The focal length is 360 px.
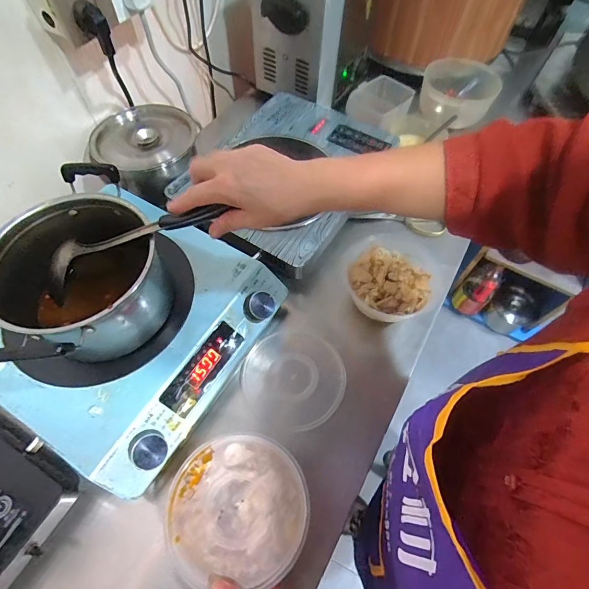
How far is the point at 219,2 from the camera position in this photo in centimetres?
84.3

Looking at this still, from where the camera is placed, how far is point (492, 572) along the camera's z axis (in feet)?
0.666

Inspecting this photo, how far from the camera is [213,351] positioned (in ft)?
1.542

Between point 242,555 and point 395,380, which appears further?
point 395,380

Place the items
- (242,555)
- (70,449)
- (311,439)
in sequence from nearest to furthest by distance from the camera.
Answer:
(242,555) → (70,449) → (311,439)

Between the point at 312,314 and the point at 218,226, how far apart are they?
26.2cm

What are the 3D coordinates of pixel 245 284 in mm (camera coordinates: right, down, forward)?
(-71, -14, 509)

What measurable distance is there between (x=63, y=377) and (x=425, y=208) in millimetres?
457

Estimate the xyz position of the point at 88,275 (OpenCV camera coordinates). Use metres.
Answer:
(-0.284, -0.026, 0.491)

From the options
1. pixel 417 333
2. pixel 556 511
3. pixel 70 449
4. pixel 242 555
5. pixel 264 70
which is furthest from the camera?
pixel 264 70

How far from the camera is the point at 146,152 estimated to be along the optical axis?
24.91 inches

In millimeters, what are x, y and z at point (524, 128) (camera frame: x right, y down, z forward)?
(183, -132, 283)

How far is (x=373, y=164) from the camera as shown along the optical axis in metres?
0.302

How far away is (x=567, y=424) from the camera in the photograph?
0.210 m

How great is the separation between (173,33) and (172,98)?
0.122m

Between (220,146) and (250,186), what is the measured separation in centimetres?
42.9

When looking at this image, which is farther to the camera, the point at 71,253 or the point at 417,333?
the point at 417,333

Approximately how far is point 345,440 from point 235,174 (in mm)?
359

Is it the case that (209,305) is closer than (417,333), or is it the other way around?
(209,305)

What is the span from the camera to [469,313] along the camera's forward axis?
4.759ft

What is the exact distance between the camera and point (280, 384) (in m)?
0.498

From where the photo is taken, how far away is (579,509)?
18.6 cm

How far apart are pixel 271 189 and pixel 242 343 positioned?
0.803 feet
